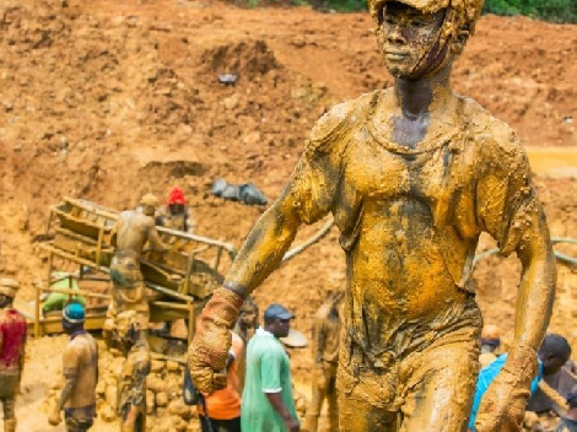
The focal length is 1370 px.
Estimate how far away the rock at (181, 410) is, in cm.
1453.1
